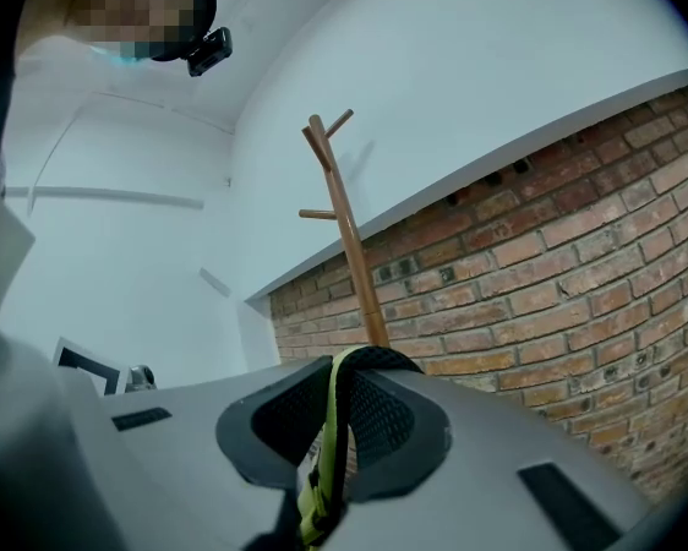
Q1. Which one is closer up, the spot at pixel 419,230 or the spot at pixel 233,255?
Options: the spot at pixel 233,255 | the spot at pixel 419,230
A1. the spot at pixel 419,230

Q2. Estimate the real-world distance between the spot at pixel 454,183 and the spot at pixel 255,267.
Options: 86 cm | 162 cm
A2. 86 cm

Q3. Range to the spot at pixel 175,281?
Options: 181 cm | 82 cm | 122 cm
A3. 82 cm

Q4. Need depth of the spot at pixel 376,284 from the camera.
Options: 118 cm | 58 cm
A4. 58 cm

